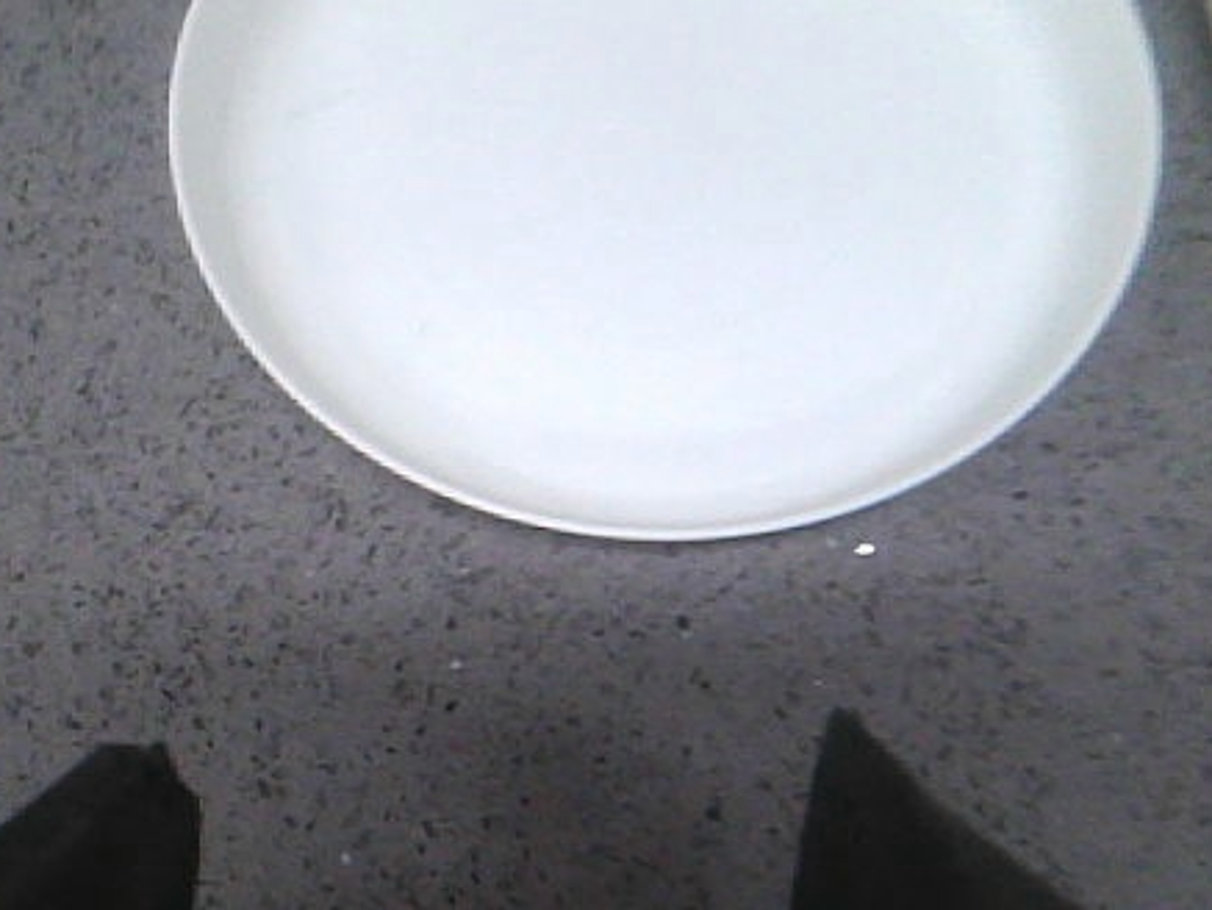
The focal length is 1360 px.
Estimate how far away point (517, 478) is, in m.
0.248
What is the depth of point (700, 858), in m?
0.226
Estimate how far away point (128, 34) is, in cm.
29.9
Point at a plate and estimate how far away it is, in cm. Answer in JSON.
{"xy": [644, 237], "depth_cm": 27.1}
